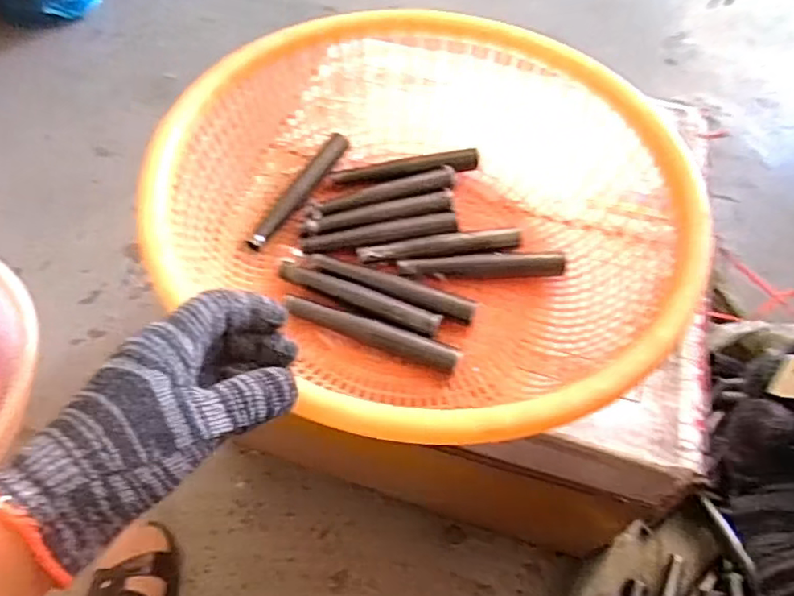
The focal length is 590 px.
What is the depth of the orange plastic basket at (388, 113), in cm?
49.3
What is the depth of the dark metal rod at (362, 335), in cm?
49.1
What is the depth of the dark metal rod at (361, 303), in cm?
50.2
